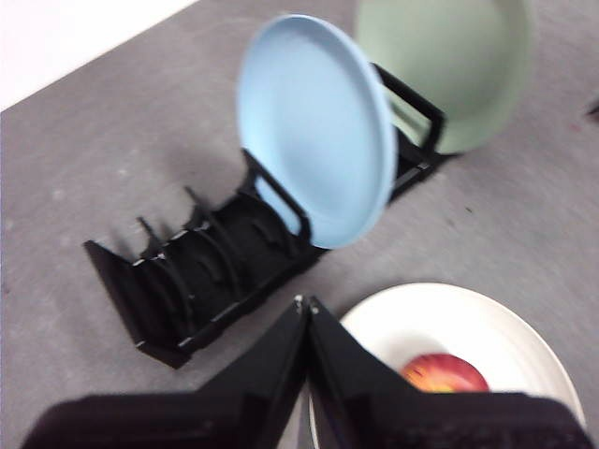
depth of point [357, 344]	10 cm
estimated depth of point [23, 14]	54 cm
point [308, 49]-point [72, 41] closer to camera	point [308, 49]
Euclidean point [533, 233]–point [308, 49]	27 cm
